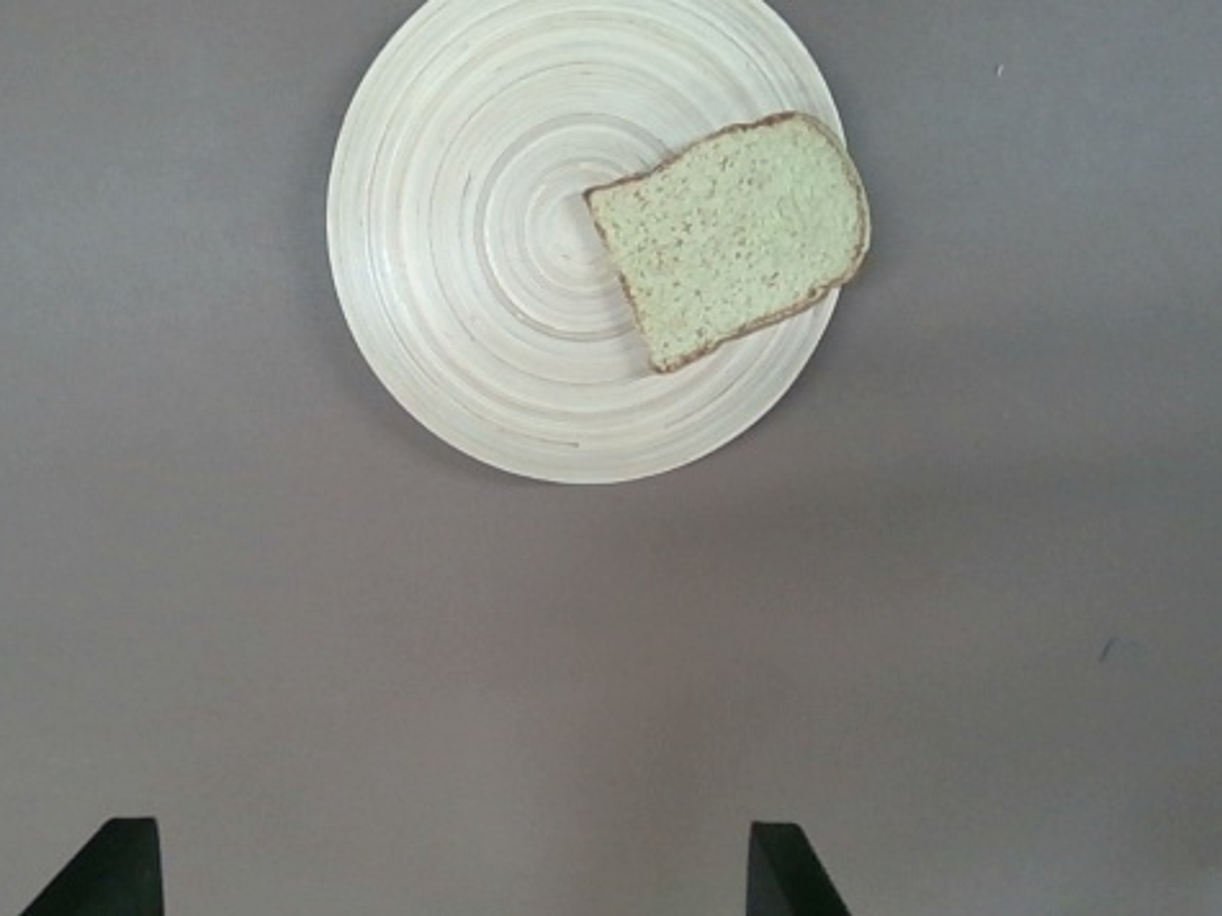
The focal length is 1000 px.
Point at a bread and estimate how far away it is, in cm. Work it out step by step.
Pixel: (729, 238)
Opposite edges: (622, 284), (858, 175)
Apparent span = sqrt((858 - 622)^2 + (284 - 175)^2) = 260 px
Physical span ≈ 14.2 cm
Depth = focal length * physical span / apparent span = 1000 * 14.2 / 260 = 54.6 cm
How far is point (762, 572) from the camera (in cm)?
66.0
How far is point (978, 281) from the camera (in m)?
0.614
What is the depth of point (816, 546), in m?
0.655
